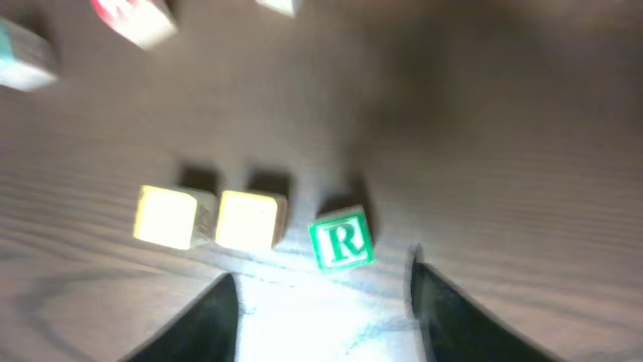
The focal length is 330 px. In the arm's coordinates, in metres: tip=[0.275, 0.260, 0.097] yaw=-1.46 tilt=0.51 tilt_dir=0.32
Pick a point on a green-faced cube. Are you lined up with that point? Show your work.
Green-faced cube: pixel (340, 235)
Where the gripper would land: (335, 257)
Offset right in the image ≈ 0.002 m
Offset up in the image ≈ 0.011 m
Image right, in the arm's axes = (cos(yaw), sin(yaw)) = (cos(-1.46), sin(-1.46)) = (0.111, -0.994)
Image up, in the arm's axes = (-sin(yaw), cos(yaw)) = (0.994, 0.111)
Move = offset right × image right + offset up × image up = 0.002 × (0.111, -0.994) + 0.011 × (0.994, 0.111) = (0.011, -0.001) m
New position = tip + move = (0.275, 0.260) + (0.011, -0.001) = (0.286, 0.259) m
Distance to move = √(0.011² + (-0.001)²) = 0.011 m
Lined up (within 0.02 m)? 0.011 < 0.02, so yes
